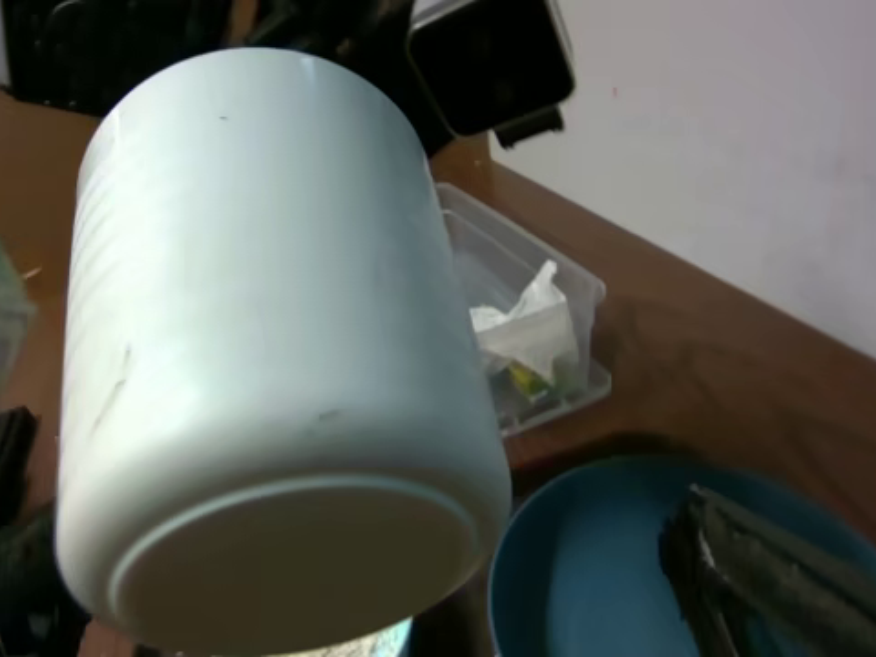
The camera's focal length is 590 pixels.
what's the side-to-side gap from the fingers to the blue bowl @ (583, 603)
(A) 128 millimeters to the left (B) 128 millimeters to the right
(B) 128 millimeters to the right
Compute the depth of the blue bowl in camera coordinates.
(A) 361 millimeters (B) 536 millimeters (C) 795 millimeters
(A) 361 millimeters
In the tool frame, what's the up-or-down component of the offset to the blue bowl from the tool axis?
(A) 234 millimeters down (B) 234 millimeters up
(A) 234 millimeters down
